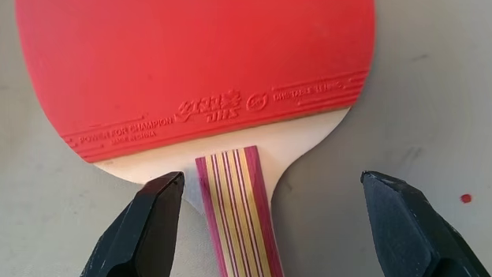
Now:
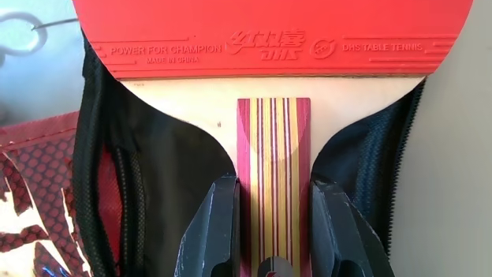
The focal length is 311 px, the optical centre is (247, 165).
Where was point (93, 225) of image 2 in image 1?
out of view
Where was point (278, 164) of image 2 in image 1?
moved
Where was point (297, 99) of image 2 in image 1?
moved
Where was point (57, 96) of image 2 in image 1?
out of view
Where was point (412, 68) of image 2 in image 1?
moved
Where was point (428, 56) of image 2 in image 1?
moved
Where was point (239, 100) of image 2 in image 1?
moved
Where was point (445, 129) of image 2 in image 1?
out of view
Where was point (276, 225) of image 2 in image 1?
moved
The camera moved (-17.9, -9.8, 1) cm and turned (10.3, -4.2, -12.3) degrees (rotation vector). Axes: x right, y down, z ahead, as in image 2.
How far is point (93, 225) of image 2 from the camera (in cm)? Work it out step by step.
Match in image 1: out of view, so can't triangulate
Estimated depth ≈ 13.8 cm
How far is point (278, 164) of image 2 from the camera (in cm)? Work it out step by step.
Match in image 1: it moved, so can't triangulate
Estimated depth ≈ 10.5 cm
